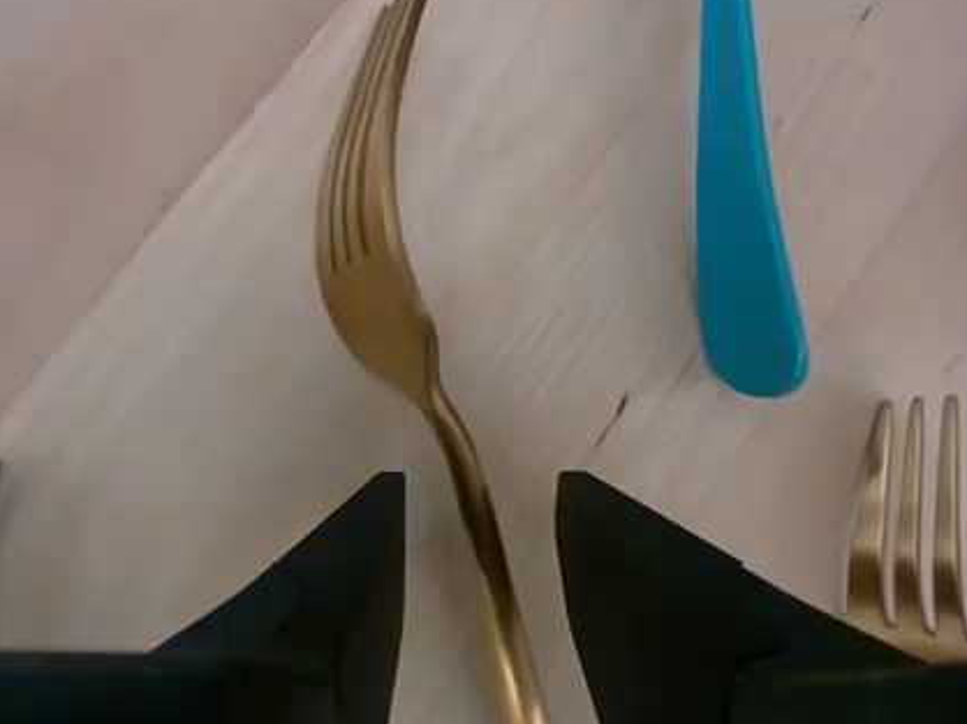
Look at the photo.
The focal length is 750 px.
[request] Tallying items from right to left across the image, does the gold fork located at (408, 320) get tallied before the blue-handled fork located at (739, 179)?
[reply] No
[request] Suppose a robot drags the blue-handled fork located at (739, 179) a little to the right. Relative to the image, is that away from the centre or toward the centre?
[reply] Away from the centre
